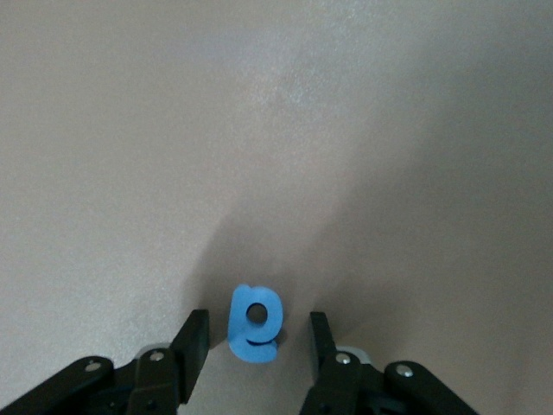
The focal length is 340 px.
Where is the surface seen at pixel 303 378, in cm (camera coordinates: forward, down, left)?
(15.5, 7.8, -1.1)

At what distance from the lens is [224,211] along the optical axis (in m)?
0.15

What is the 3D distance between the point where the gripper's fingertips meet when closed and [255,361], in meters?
0.02

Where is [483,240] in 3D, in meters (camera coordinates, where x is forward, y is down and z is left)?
(0.153, 0.014, -0.094)

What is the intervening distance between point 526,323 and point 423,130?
3.97 inches

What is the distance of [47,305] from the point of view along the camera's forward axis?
0.16 m

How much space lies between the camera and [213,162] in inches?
6.07

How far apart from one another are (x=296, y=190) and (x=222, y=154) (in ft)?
0.12

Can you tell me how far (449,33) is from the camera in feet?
0.50

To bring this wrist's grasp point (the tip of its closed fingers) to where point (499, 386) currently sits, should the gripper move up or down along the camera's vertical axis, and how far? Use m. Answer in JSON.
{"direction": "down", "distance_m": 0.019}

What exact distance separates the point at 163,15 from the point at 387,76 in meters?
0.11

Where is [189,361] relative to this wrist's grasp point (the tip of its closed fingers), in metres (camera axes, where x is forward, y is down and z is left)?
(-0.036, -0.004, 0.024)

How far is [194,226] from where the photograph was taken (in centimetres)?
15.5

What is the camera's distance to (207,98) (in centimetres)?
15.4

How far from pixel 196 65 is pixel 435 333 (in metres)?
0.17

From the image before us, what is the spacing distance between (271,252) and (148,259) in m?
0.06

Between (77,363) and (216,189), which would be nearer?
(77,363)

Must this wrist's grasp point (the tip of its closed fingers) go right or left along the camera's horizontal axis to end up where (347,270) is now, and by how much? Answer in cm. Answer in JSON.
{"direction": "right", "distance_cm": 4.2}

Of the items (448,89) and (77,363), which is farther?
(448,89)

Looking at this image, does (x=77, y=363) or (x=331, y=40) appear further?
(x=331, y=40)

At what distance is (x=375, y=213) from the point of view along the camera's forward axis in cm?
15.4

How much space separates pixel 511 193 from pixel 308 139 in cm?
9.7

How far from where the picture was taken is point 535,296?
0.15m

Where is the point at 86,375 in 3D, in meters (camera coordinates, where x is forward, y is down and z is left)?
(0.102, 0.050, 0.059)

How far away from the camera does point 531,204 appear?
15.3 centimetres
